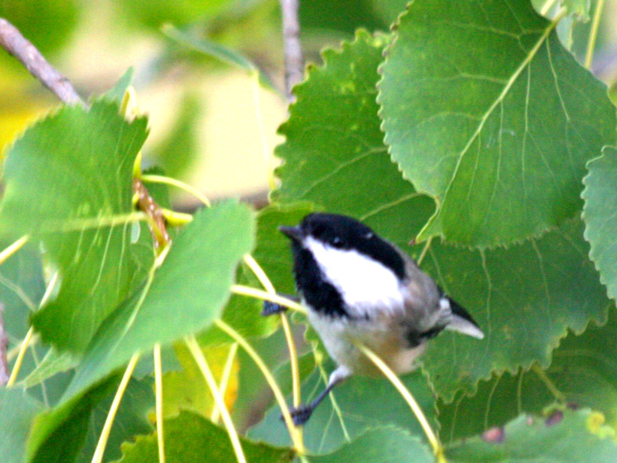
[request] From the camera's point of view, which is nearer: the green leaf at <79, 213> or the bird?
[reply] the green leaf
[request] Edge to edge, how wide is the bird?
[reply] 5.2 centimetres
